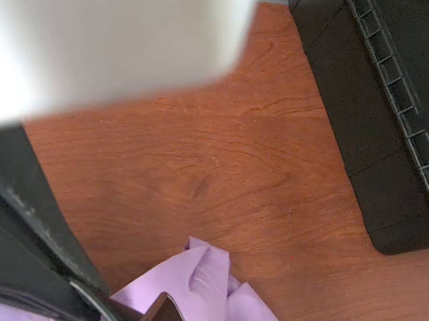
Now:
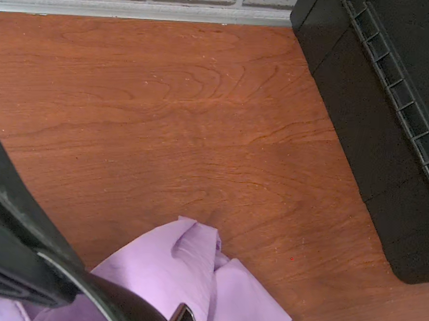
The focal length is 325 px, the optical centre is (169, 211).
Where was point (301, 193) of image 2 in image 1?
[290, 165]
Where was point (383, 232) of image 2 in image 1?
[366, 206]
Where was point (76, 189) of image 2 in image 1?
[71, 147]
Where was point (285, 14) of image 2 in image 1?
out of view
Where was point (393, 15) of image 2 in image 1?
out of view
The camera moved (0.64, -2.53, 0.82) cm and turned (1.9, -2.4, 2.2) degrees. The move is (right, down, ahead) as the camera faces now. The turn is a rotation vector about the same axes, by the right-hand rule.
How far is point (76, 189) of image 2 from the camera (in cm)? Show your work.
In image 1: (71, 147)
Lens distortion: small, but non-square pixels can throw off triangulation
Depth ~ 33.2 cm
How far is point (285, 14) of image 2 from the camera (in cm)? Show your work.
In image 1: out of view, so can't triangulate
Depth ~ 53.5 cm
